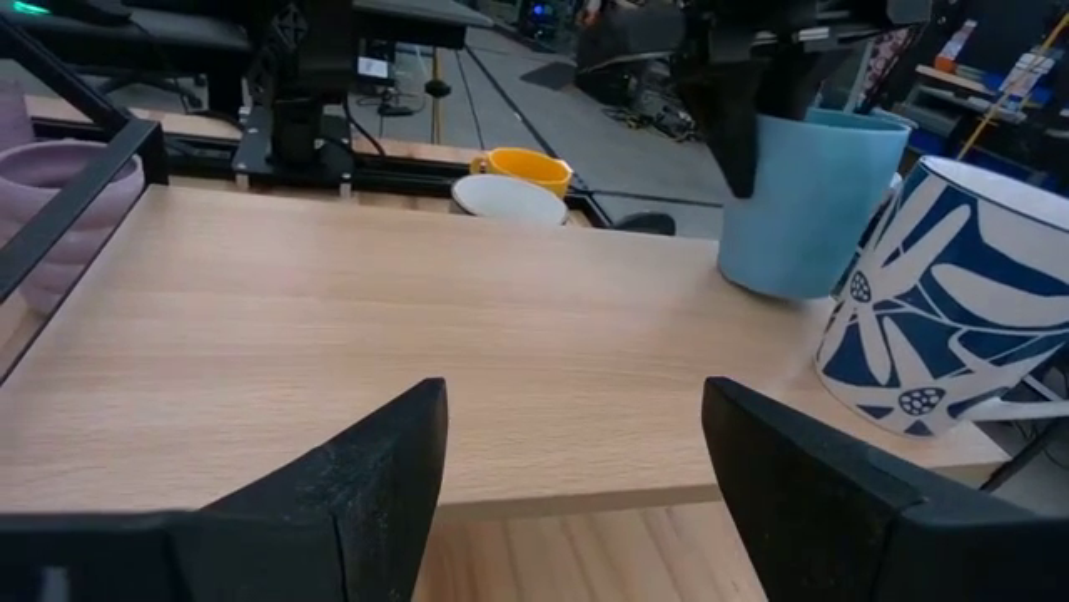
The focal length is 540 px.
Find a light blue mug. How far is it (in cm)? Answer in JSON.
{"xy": [829, 156], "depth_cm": 26.3}
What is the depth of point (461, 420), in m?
0.201
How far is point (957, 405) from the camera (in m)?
0.226
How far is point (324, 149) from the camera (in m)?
0.633
